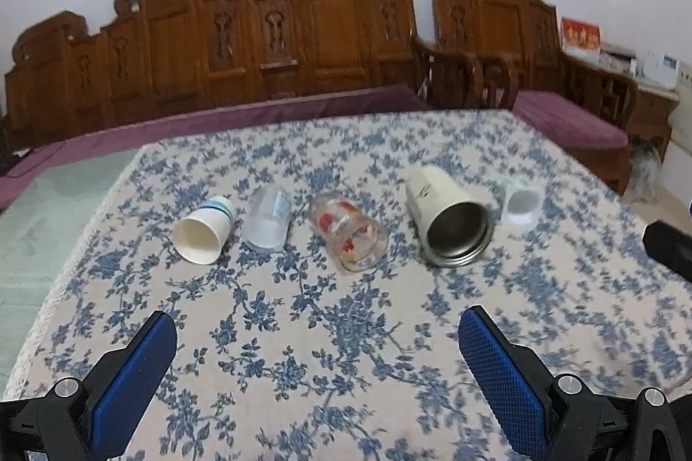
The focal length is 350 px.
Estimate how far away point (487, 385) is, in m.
0.089
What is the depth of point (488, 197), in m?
0.523
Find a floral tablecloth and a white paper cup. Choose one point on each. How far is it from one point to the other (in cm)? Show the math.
Floral tablecloth: at (319, 339), depth ≈ 33.7 cm
White paper cup: at (203, 229), depth ≈ 42.0 cm
Difference in the image plane ≈ 17.9 cm
Depth difference = 42.0 - 33.7 = 8.3 cm
Distance = √(difference in the image plane² + depth difference²) = √(17.9² + 8.3²) = 19.7 cm
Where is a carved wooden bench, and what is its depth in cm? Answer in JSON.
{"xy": [319, 42], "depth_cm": 133.5}
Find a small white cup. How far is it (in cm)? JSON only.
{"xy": [521, 206], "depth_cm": 44.5}
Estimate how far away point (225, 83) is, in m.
1.370
